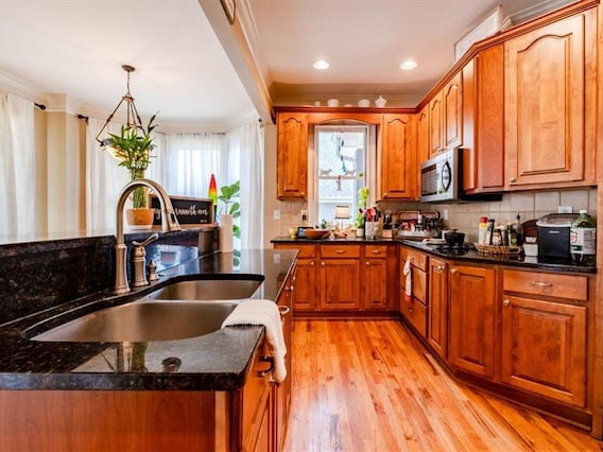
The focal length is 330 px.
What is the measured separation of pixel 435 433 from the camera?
1.71m

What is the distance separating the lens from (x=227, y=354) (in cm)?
62

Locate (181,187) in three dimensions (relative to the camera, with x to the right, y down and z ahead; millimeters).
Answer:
(-1835, -595, 5100)

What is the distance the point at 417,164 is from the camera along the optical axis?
3750 mm

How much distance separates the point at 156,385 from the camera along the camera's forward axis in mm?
556

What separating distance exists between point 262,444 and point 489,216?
2.70 m

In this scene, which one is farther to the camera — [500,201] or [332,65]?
[332,65]

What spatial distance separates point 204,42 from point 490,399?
3474 millimetres

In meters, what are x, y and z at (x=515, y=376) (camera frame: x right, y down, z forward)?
(1.29, 0.90, 1.90)

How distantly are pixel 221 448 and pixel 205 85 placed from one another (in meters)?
3.86

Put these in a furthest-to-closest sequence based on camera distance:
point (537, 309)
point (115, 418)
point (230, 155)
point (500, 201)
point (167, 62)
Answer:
point (230, 155) → point (167, 62) → point (500, 201) → point (537, 309) → point (115, 418)

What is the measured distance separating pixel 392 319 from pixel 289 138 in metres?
2.37

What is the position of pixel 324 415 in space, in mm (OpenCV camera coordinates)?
(136, 1100, 1893)

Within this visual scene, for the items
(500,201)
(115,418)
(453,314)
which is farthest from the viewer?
(500,201)

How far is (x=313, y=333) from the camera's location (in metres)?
3.16

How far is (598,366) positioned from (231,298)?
190 centimetres

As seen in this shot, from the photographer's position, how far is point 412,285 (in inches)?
119

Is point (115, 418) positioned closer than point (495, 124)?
Yes

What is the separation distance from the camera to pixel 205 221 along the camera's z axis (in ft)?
8.14

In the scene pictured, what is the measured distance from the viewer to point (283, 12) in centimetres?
253

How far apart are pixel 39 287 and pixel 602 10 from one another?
272cm

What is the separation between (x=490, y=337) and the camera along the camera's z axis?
2014 mm
